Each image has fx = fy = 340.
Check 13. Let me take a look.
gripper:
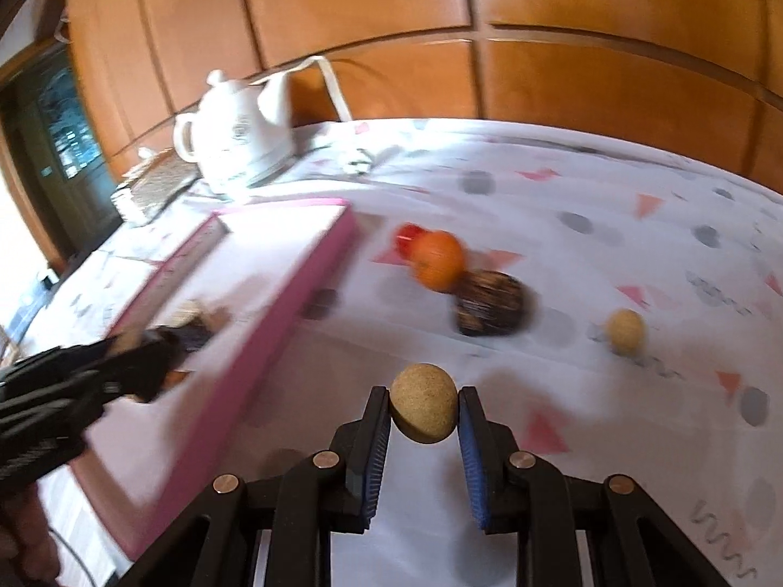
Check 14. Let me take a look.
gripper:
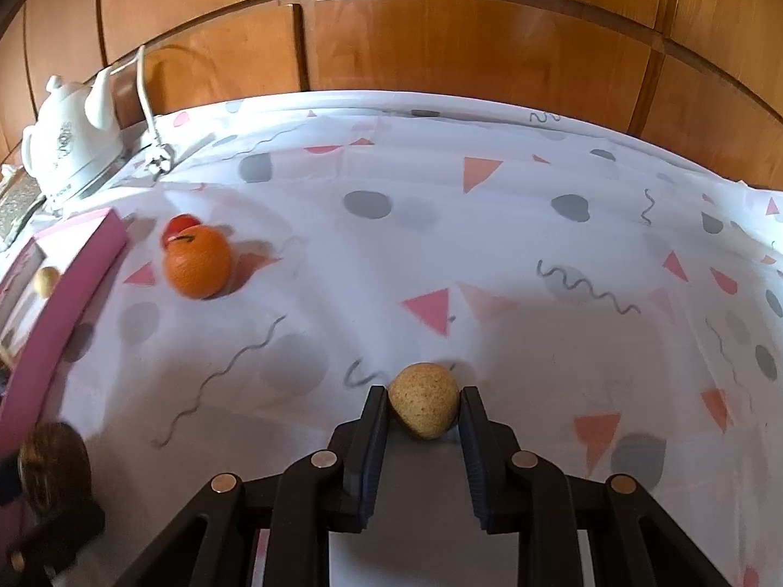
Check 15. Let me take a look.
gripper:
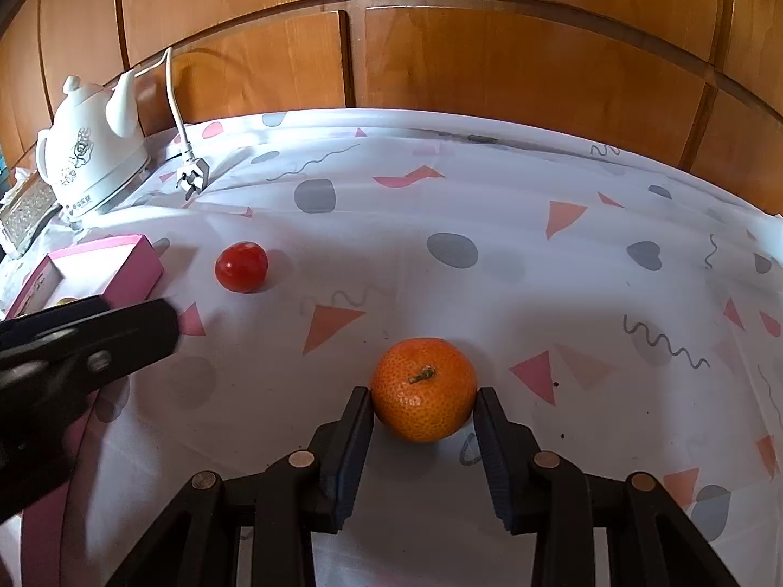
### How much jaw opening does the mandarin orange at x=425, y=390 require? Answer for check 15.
3.8 cm

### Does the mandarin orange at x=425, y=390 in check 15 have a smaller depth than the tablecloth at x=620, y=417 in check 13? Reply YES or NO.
YES

